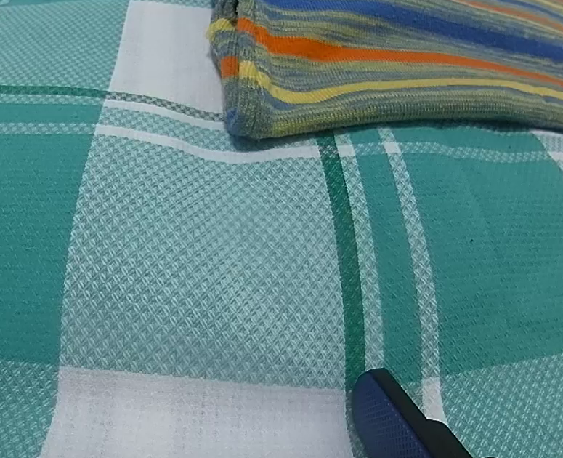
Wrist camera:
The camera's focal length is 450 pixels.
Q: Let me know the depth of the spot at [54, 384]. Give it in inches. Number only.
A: 3
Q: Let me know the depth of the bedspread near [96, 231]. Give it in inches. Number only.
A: 4
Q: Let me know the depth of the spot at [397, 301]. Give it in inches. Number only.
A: 4
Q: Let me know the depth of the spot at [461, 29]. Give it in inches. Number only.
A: 8
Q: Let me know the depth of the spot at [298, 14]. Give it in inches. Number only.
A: 7
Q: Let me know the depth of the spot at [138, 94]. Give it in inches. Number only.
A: 6
